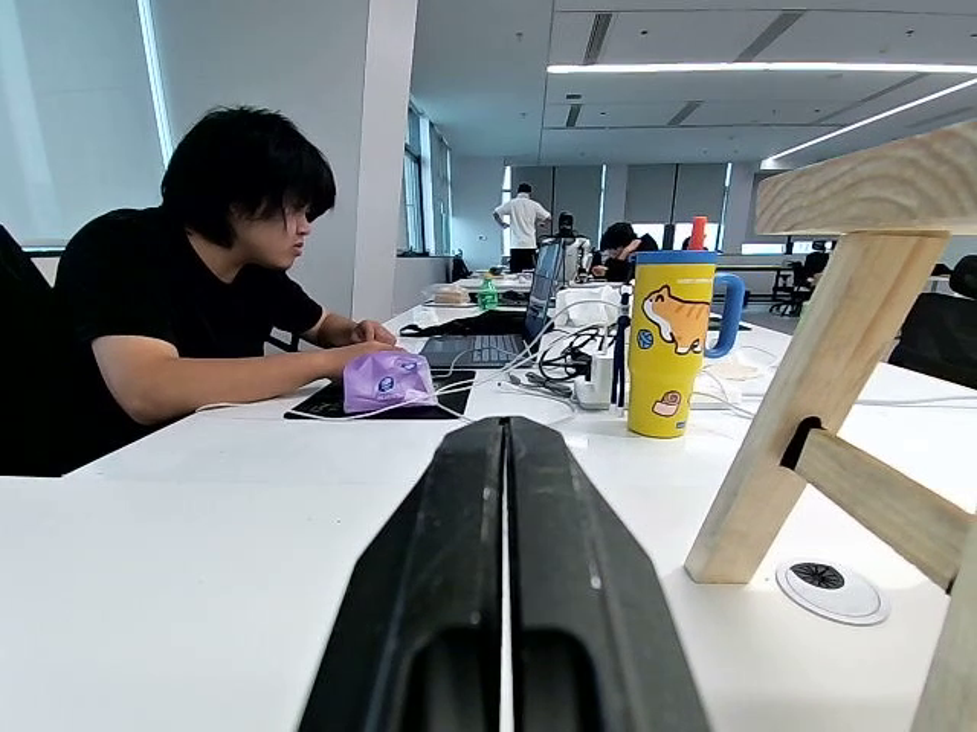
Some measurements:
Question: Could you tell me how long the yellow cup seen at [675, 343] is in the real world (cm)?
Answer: around 20.5 cm

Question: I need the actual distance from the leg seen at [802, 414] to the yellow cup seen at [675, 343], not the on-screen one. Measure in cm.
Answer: around 29.5 cm

